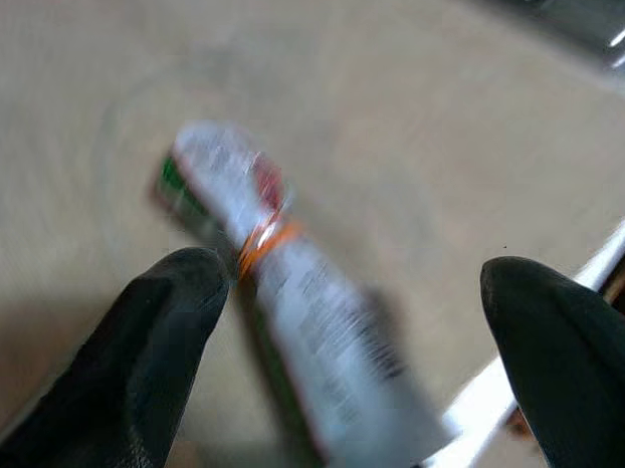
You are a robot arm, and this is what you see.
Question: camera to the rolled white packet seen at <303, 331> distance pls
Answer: 13.3 cm

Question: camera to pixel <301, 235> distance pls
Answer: 18.1 cm

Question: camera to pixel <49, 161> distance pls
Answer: 19.7 cm

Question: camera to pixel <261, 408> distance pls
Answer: 13.7 cm

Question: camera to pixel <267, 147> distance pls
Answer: 21.0 cm

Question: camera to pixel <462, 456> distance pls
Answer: 13.5 cm

